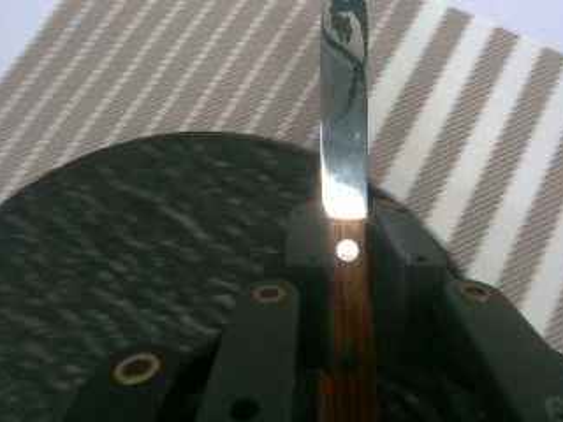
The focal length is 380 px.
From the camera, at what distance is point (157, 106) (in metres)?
0.173

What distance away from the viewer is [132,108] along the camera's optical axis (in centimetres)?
17.4

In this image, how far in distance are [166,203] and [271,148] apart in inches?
1.73

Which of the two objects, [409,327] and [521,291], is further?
[521,291]

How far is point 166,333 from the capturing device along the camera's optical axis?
0.455ft

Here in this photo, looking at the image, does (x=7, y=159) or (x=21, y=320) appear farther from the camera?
(x=7, y=159)

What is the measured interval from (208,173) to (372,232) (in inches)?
2.84

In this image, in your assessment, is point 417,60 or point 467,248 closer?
point 467,248

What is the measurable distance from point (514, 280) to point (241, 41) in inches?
6.05

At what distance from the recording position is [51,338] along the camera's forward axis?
0.140 metres

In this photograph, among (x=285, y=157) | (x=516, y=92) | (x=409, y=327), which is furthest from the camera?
(x=516, y=92)

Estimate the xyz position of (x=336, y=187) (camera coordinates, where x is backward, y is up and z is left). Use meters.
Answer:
(-0.095, 0.006, -0.014)

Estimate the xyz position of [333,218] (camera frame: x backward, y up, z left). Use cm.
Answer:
(-9.5, -0.2, -1.3)

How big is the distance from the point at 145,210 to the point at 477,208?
12.8cm

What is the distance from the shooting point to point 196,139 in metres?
0.141

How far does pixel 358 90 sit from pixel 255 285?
56 mm

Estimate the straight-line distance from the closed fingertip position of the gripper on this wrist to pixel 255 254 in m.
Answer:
0.040

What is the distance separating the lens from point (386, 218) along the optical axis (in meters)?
0.088

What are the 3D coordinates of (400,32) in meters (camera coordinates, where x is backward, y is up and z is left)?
(-0.168, 0.081, -0.054)

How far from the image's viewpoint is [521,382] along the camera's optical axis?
0.047 meters

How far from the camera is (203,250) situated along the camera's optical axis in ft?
0.465

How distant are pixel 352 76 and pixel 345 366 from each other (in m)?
0.071

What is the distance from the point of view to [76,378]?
0.138 metres

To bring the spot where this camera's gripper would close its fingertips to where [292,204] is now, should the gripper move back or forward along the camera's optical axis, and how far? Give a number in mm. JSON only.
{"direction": "forward", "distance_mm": 26}

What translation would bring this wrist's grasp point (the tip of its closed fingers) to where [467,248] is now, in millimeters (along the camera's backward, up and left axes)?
(-32, -8, -54)

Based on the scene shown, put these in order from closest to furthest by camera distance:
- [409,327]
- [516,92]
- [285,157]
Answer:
[409,327]
[285,157]
[516,92]

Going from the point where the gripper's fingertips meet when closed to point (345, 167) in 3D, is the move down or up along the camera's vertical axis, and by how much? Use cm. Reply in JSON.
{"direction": "up", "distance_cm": 1.7}
